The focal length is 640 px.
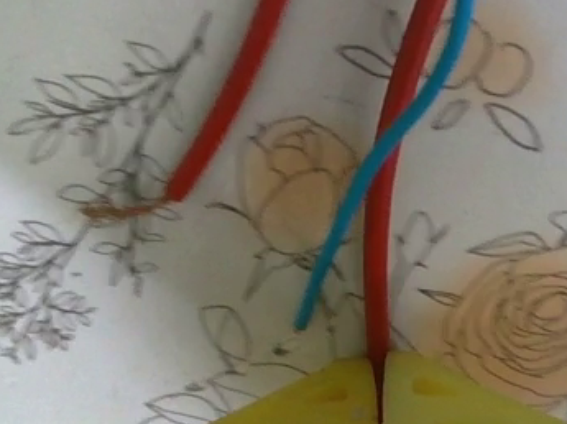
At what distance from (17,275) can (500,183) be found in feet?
0.22

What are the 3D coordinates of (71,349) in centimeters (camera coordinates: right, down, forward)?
(-3.0, 2.0, 10.0)

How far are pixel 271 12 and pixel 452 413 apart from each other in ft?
0.17

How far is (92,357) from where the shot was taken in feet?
0.33

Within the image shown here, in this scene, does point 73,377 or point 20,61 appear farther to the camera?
point 73,377

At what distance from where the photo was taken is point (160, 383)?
10.1 centimetres

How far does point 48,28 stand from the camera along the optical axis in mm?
79

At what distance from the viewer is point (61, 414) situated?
10.6 cm

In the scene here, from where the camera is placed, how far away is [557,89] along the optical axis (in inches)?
2.88

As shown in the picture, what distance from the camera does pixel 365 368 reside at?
8.8 centimetres

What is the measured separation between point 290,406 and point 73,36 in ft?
0.17

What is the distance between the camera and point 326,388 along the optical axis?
3.29 inches

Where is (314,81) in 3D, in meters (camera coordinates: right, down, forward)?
(0.004, -0.016, 0.077)

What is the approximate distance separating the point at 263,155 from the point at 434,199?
0.02 metres

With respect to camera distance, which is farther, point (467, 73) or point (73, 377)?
point (73, 377)

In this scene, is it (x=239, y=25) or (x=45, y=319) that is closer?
(x=239, y=25)

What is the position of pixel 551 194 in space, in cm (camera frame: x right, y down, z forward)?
(3.5, -0.2, 7.9)

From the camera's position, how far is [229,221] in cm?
8.7

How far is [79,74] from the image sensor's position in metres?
0.08

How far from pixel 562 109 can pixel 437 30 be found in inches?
0.73
